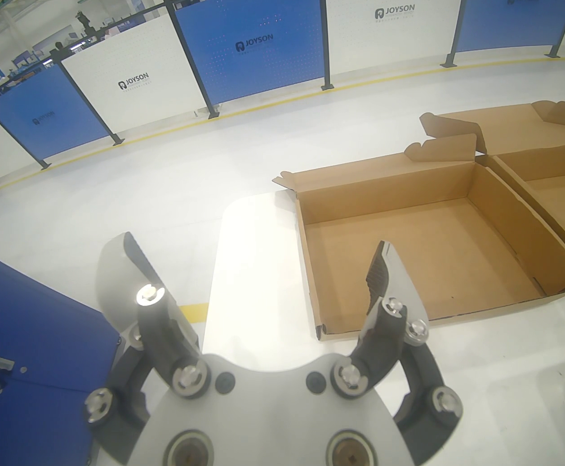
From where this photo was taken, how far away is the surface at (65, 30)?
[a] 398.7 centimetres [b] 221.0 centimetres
b
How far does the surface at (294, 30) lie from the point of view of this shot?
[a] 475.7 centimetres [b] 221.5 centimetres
b
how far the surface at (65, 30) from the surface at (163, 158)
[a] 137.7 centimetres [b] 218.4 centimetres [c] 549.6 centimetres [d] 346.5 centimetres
b
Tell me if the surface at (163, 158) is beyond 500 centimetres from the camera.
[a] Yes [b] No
b
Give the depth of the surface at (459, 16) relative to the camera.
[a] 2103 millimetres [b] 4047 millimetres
a
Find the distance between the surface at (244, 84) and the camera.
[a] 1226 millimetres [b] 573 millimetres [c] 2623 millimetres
c
